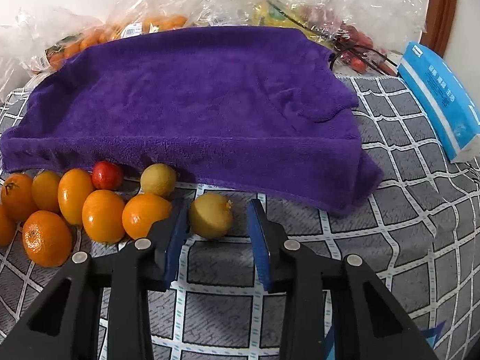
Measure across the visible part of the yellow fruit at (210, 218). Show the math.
Actual span: about 2.7 cm
Edge pixels: (209, 192), (212, 239)
Span in pixels = sqrt((212 - 209)^2 + (239 - 192)^2) = 47 px
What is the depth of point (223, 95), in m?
0.203
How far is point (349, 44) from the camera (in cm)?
23.3
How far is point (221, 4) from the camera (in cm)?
27.0
